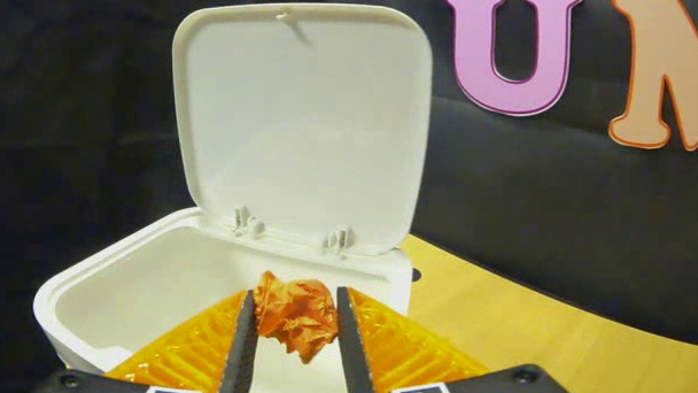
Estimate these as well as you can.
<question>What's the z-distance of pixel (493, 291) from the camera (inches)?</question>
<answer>About 24.6 inches from the camera.</answer>
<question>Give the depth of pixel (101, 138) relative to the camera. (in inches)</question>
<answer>Looks like 35.4 inches.</answer>
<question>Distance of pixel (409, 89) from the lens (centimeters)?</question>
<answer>Maybe 21.9 centimeters.</answer>
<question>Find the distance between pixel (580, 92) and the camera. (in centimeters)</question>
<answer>Estimated at 54.8 centimeters.</answer>
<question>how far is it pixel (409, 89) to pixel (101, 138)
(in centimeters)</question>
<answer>Around 100.9 centimeters, point to point.</answer>
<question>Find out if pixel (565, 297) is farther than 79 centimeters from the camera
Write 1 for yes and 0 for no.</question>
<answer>0</answer>
